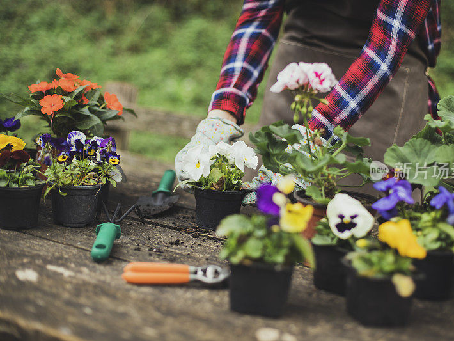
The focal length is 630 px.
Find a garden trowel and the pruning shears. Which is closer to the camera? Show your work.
Garden trowel: at (159, 196), depth ≈ 137.8 cm
Pruning shears: at (172, 273), depth ≈ 94.3 cm
Compare the depths: 94.3 < 137.8
Closer to the camera: pruning shears
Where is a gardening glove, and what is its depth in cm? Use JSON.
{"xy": [272, 175], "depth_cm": 122.8}
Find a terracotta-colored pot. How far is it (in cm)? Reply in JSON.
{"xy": [316, 213], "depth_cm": 104.0}
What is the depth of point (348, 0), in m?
1.347
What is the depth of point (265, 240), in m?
0.877
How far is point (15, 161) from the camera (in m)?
1.189
